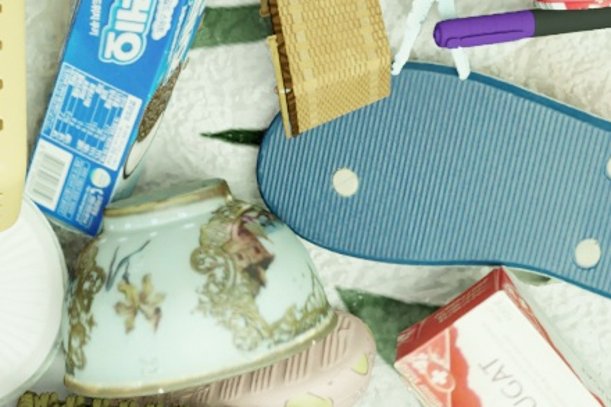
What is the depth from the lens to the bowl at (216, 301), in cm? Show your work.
Opposite edges: (66, 313), (335, 311)
Real size across the view ≈ 15.2 cm
Apparent size = √((335 - 66)² + (313 - 311)²) = 269 px
Focal length ≈ 1270 px
Distance = focal length · real size / apparent size = 1270 · 15.2 / 269 = 71.8 cm
